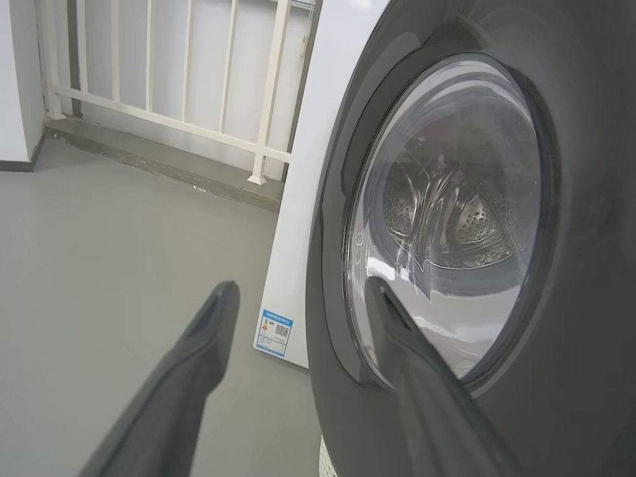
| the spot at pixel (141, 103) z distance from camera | 117.9cm. |
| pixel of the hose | Not in view. |
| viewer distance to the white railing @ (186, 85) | 112.3cm. |
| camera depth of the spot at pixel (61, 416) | 42.9cm. |
